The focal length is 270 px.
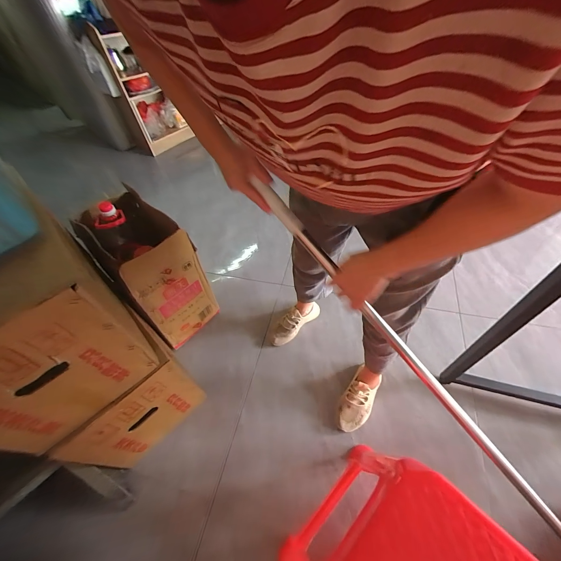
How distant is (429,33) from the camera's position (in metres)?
0.133

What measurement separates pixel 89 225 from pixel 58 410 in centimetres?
55.6

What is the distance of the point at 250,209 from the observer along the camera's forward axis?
2.104 meters

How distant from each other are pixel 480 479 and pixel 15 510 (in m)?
1.277

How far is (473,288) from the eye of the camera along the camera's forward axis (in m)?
1.161

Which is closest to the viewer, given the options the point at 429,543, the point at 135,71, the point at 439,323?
the point at 429,543

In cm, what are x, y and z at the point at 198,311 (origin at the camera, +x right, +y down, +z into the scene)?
(-33.4, 12.8, 110.1)

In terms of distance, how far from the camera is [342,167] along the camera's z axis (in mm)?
218

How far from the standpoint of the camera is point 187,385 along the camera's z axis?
0.823 metres

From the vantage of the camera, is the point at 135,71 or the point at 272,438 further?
the point at 135,71

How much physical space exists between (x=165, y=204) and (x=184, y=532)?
5.661ft

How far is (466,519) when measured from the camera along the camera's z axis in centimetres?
38.7

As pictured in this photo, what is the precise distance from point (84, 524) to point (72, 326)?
0.719 meters

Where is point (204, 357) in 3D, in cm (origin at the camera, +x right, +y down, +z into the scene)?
(-33.1, 33.6, 117.2)

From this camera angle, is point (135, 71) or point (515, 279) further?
point (135, 71)

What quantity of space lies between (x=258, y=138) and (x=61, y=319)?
488mm

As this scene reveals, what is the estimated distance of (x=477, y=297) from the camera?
112.9 cm

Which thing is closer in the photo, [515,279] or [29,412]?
[29,412]

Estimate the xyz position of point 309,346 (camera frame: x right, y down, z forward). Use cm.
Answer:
(11.8, 26.4, 107.9)

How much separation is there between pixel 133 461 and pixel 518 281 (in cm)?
160.5

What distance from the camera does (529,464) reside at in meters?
0.769

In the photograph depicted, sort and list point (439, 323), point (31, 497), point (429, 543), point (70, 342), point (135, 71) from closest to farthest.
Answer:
point (429, 543) < point (70, 342) < point (31, 497) < point (439, 323) < point (135, 71)

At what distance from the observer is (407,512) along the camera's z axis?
38.9cm
